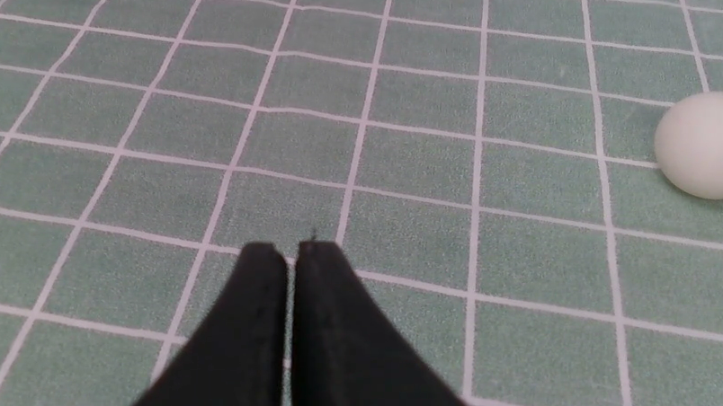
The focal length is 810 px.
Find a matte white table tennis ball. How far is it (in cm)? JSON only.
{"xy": [715, 145], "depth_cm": 28.1}
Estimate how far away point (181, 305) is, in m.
0.263
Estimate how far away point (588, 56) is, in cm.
35.6
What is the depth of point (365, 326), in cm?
9.0
